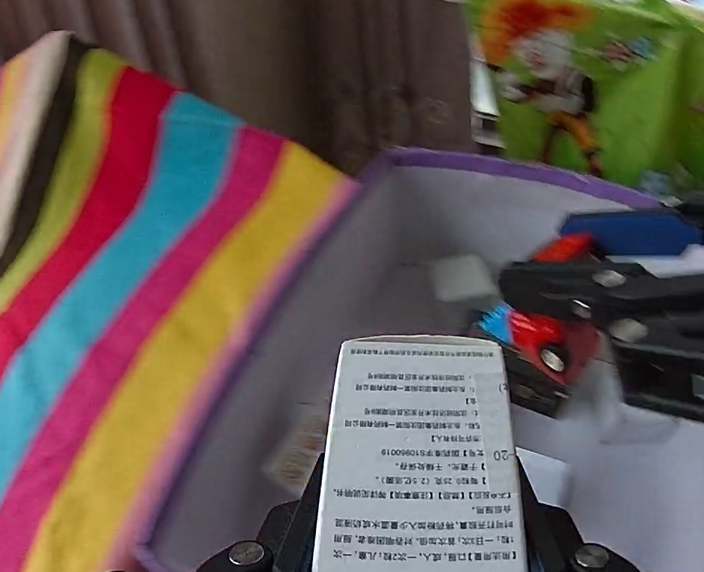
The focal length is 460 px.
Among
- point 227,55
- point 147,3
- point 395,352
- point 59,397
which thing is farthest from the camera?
point 227,55

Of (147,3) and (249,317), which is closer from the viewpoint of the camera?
(249,317)

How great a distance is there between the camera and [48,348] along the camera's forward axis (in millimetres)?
247

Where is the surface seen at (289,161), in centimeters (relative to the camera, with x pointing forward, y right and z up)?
(31.7, -4.5, 8.7)

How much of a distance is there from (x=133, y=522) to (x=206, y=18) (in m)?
0.659

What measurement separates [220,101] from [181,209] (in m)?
0.470

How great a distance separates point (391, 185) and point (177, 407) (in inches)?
8.58

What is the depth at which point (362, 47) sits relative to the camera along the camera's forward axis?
0.796 m

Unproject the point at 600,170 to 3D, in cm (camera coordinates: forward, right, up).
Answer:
(49.3, 29.5, 14.9)

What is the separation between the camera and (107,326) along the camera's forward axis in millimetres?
251

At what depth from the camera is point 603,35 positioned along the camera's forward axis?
0.377 metres

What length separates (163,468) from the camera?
186 millimetres

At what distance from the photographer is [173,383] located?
0.218 meters

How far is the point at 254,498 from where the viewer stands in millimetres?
225

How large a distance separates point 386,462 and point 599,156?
20.48 inches

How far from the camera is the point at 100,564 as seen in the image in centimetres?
15.5

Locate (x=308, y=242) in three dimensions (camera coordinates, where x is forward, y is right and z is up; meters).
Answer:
(0.277, -0.027, 0.026)

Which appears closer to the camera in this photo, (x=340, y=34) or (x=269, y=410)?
(x=269, y=410)

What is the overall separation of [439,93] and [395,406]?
0.809 meters

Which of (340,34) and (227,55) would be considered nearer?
(227,55)

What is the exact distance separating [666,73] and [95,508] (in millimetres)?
582

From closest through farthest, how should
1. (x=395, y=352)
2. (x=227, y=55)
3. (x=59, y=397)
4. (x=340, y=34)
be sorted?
1. (x=395, y=352)
2. (x=59, y=397)
3. (x=227, y=55)
4. (x=340, y=34)

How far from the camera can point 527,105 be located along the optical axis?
47.8 cm
